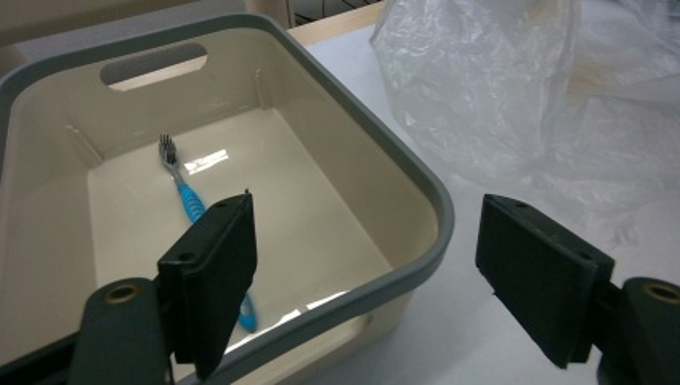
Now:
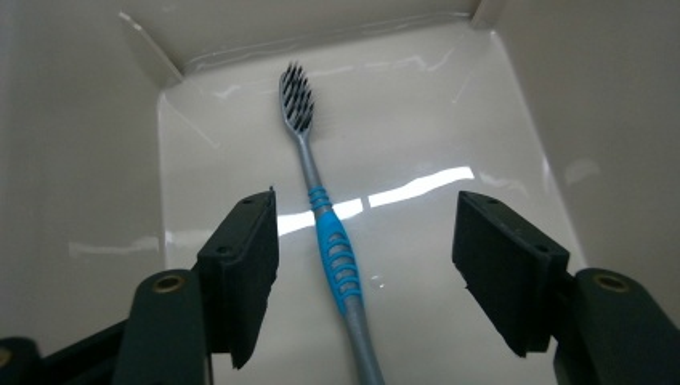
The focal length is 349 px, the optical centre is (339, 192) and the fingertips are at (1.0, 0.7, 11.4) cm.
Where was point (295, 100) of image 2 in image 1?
[166, 149]
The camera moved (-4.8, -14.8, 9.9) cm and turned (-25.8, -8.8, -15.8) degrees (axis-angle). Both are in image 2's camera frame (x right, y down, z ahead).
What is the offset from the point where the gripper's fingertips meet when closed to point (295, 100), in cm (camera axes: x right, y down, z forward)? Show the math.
Match in image 1: (166, 149)
Lens distortion: small
With the camera's turn undone = (166, 149) rotated by (25.8, 8.8, 15.8) degrees = (245, -71)
Shift in y = -71 - 100 = -171 px
Pixels from centre = -71 - 192 = -263 px
Depth = (focal length * move down - pixels from centre * move ahead) / shift = (349 * (-14.8) - (-263) * 9.9) / (-171) = (-5165.2 - (-2603.7)) / (-171) = -2561.5 / (-171) = 15.0 cm
Right of the camera = (x - centre x) * depth / focal length = (295 - 339) * 15.0 / 349 = -1.9 cm
Down from the camera = (y - centre y) * depth / focal length = (100 - 192) * 15.0 / 349 = -4.0 cm
Offset = (right, down, depth) - fingertips = (-1.9, -4.0, 15.0) - (1.0, 0.7, 11.4) = (-2.9, -4.7, 3.6) cm
Between the fingers? no
